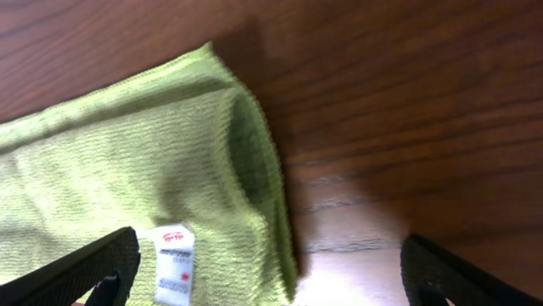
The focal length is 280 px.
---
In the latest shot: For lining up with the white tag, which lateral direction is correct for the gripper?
left

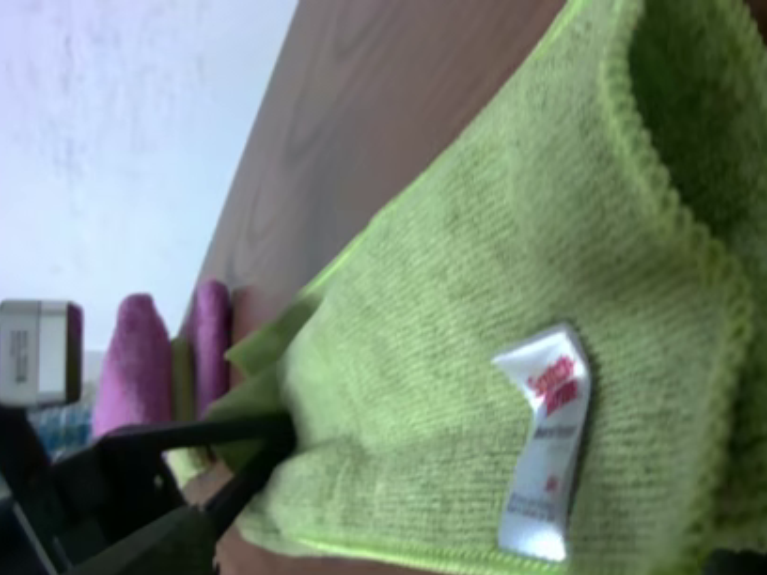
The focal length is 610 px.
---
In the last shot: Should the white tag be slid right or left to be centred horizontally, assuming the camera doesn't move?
left

